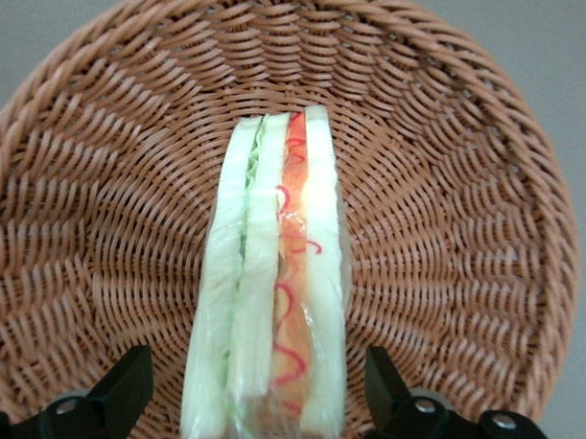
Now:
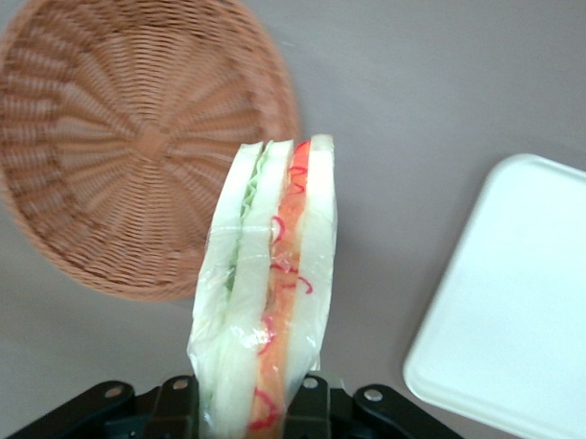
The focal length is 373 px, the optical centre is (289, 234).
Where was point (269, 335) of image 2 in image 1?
moved
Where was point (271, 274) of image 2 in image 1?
moved
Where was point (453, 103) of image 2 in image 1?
out of view
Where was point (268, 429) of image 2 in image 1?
moved
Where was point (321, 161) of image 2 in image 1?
moved
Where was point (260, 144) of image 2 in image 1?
moved
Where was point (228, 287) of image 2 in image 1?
moved
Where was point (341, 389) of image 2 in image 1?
on the gripper
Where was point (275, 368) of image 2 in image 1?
moved
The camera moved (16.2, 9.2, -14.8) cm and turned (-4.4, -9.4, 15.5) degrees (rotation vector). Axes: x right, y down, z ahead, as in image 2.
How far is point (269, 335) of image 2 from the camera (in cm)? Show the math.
Match in image 1: it moved, so can't triangulate
Depth ≈ 13.1 cm
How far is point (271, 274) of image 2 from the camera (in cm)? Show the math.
Match in image 1: it moved, so can't triangulate
Depth ≈ 14.6 cm
